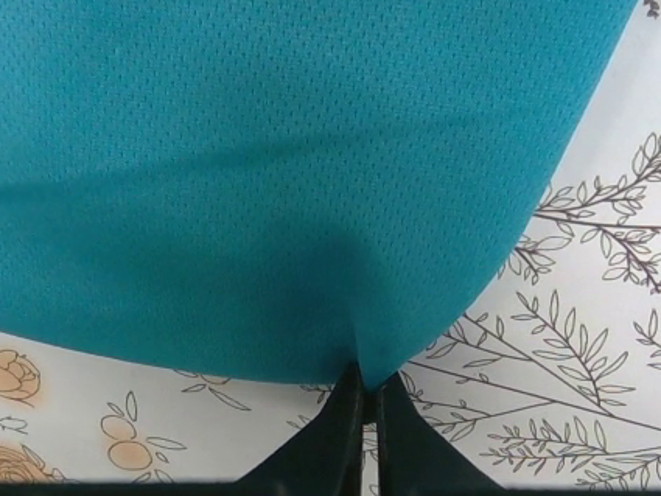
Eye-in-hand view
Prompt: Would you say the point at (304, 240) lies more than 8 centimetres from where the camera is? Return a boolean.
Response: true

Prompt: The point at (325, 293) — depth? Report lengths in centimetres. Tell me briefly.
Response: Roughly 13.6 centimetres.

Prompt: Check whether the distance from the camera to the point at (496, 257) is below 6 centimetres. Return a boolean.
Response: false

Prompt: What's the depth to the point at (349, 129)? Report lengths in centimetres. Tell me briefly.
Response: Somewhere near 12.0 centimetres.

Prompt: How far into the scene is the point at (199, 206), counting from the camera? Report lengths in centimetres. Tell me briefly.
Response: 13.0 centimetres from the camera.

